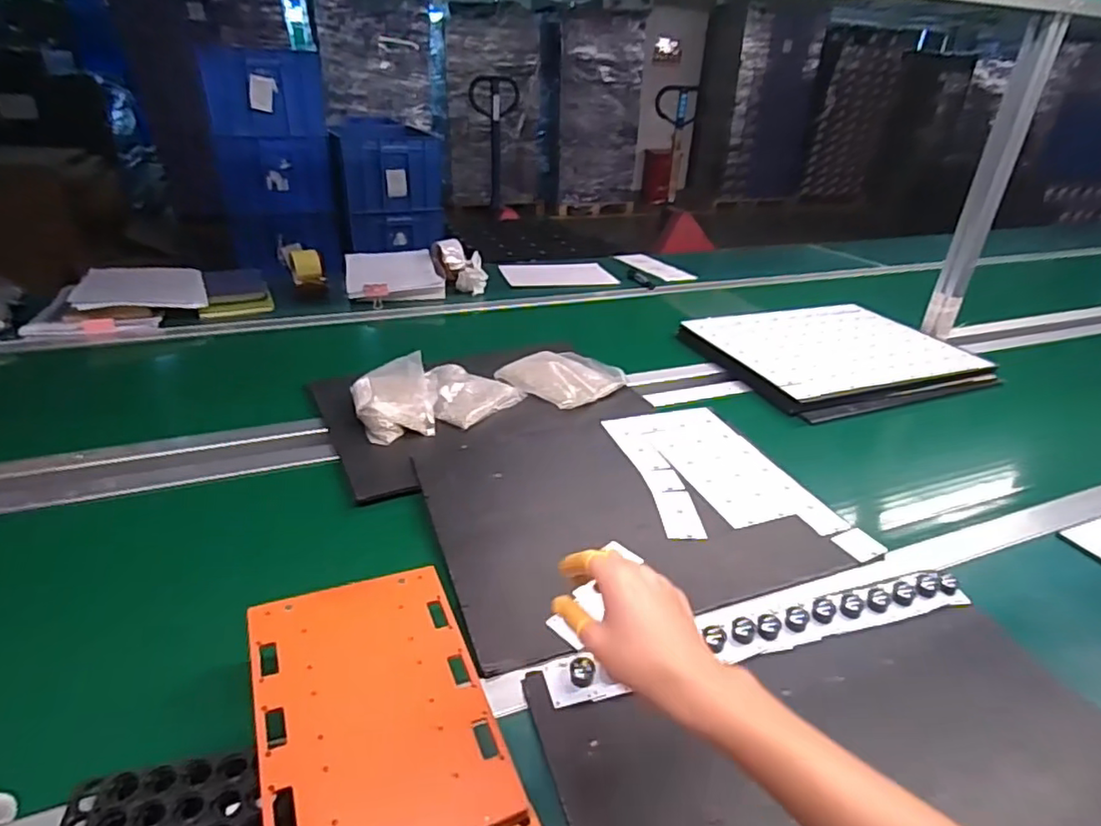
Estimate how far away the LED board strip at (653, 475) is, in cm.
83.9
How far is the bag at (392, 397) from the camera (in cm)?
92.7
